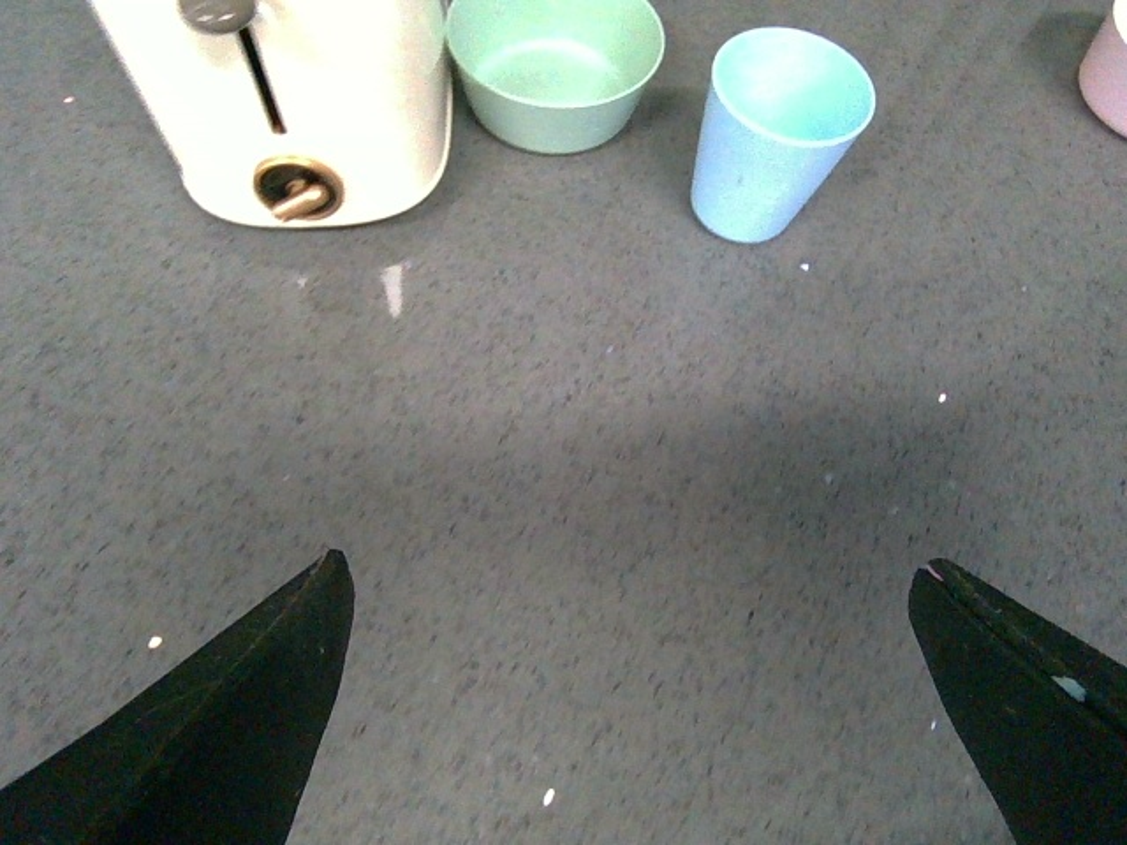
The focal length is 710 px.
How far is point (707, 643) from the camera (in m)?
0.29
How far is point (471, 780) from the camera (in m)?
0.26
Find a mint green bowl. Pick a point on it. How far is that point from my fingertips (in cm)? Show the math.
Where the fingertips would meet: at (624, 580), depth: about 10.2 cm
Mint green bowl: at (557, 71), depth: about 42.3 cm
Forward = object depth - fingertip depth = 42.3 - 10.2 = 32.1 cm
Right of the fingertips: about -1.2 cm
Down from the fingertips: about -24.0 cm
Total distance = sqrt(forward^2 + right^2 + down^2) = sqrt(32.1^2 + (-1.2)^2 + (-24.0)^2) = 40.1 cm
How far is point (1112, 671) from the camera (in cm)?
7.5
